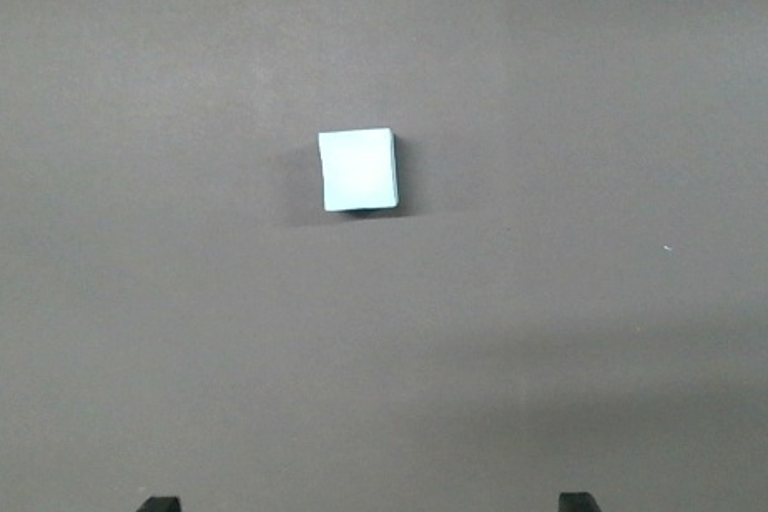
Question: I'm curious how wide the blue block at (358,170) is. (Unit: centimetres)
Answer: Around 6.2cm, I'd say.

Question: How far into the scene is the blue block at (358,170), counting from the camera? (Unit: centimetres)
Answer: Roughly 51.8cm.

